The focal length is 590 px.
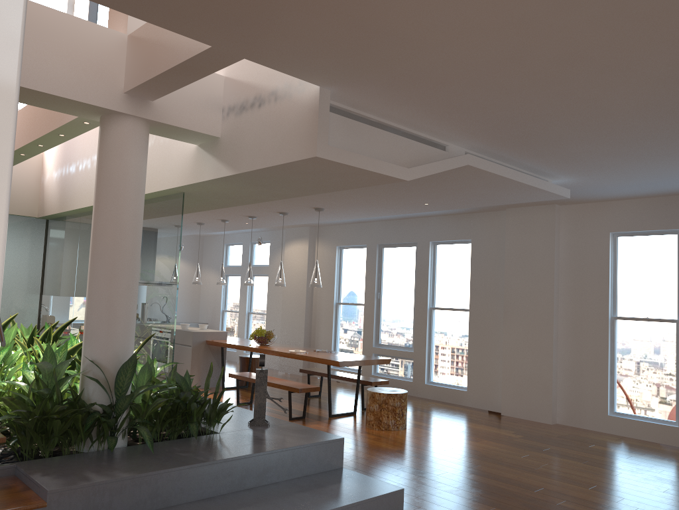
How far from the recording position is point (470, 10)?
103 inches

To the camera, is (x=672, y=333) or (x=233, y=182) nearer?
(x=233, y=182)

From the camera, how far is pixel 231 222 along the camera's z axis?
9.19 meters

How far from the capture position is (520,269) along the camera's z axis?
7.63 m

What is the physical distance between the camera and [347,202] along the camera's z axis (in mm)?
6864

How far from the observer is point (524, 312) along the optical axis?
24.7ft

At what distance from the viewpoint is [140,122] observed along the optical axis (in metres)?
4.04

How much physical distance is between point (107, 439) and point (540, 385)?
540cm

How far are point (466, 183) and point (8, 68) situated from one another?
5.16 metres

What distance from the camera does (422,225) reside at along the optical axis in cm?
903

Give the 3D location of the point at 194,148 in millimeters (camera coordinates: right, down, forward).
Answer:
(-1163, -854, 4718)

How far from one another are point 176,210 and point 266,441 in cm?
217

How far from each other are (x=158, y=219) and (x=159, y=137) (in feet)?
2.42

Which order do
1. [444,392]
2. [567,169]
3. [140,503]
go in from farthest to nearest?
[444,392] → [567,169] → [140,503]

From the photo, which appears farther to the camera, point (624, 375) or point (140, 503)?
point (624, 375)

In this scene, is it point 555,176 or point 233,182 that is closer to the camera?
point 233,182

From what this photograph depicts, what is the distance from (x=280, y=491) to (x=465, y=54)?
113 inches

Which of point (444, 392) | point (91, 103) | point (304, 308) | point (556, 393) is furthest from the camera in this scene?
point (304, 308)

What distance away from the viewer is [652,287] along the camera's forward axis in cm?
668

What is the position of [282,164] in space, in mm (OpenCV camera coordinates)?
(-373, -595, 3867)

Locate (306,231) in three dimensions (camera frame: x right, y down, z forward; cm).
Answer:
(-60, -43, 1082)

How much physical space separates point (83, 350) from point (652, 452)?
5.45 meters

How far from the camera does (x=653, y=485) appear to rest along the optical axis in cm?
482
